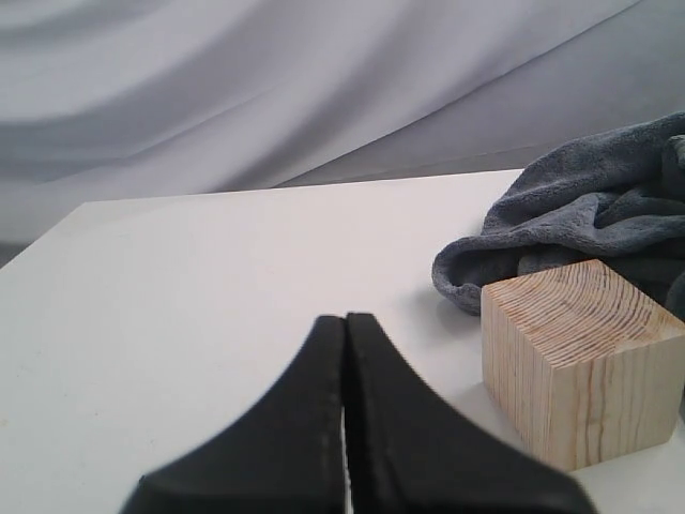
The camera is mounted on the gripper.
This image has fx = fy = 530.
[request] How far are point <476, 80> and the cube seen at <578, 365> from each other, in cm? No need to be exact.
[reply] 82 cm
[request] Depth of the cube seen at <578, 365> from the viewer, in cm? No need to be exact.
[reply] 25 cm
[request] Which of these two is further from the camera: point <147, 243>, point <155, 399>?
[reply] Point <147, 243>
[request] What is the Euclidean distance between point <155, 399> and point <585, 321>, in cm? No need to be exact.
[reply] 29 cm
[request] What distance is point <60, 25> from the camera at, in cm? No need to be exact.
[reply] 90 cm
[request] what depth is point <166, 361> at
Use cm. No need to be exact.
[reply] 42 cm
[request] How far back from the lens is point <574, 200>, in cm? No need to be exact.
[reply] 39 cm
[request] Give the depth of point <476, 80> relative to the camera. Use cm. No need to be exact.
[reply] 98 cm
